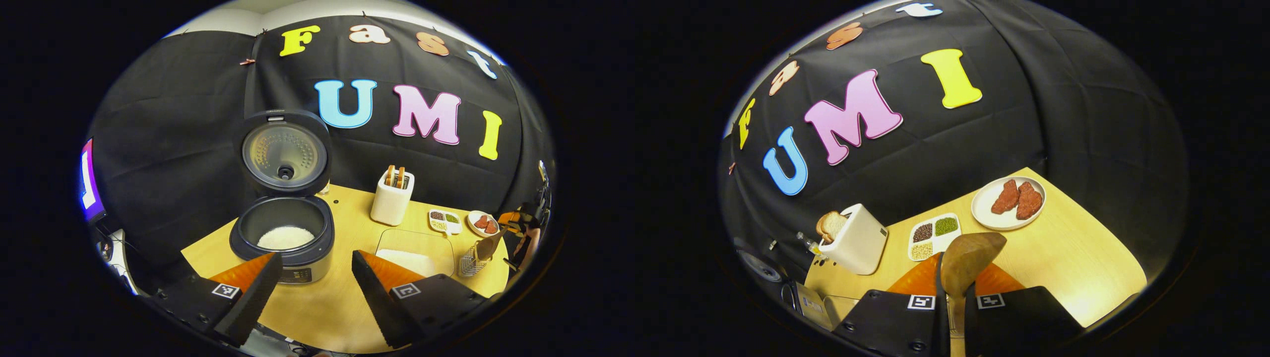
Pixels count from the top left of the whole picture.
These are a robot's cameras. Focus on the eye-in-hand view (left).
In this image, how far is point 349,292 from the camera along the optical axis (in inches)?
11.03

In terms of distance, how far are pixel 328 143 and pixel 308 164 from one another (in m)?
0.09

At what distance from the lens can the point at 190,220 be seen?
0.67 meters

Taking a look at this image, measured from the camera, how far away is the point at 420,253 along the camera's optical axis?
352mm

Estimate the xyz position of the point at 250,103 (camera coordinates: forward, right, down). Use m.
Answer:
(0.880, -0.452, -0.592)

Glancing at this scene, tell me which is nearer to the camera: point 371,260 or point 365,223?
point 371,260

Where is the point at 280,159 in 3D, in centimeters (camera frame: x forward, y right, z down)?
(37.3, -8.9, -5.9)

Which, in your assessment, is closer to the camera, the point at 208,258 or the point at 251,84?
the point at 208,258

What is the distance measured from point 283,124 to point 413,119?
62.1 cm

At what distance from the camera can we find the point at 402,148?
0.65 m

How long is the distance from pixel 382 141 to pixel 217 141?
0.91 m

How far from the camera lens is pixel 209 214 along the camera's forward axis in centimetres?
79.0

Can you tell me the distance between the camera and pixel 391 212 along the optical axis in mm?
484

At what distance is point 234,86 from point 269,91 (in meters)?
0.26

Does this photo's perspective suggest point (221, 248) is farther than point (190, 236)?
No

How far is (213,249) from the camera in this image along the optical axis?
0.39m

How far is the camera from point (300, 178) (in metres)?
0.40
